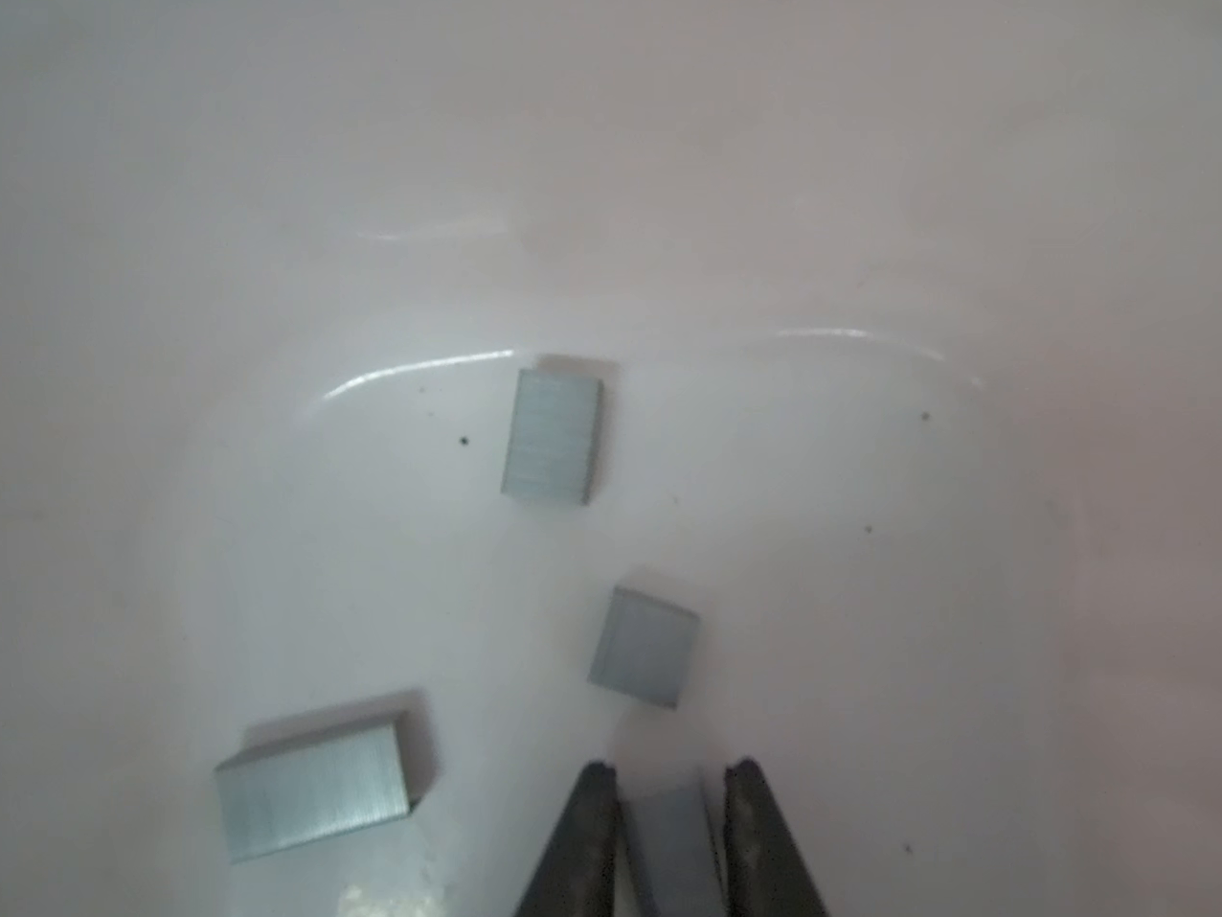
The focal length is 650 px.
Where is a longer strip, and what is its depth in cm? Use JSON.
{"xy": [313, 786], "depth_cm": 9.2}
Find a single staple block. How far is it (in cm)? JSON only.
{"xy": [672, 872], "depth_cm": 9.4}
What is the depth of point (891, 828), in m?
0.10
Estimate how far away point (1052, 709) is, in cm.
9.9
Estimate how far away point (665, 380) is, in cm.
10.2
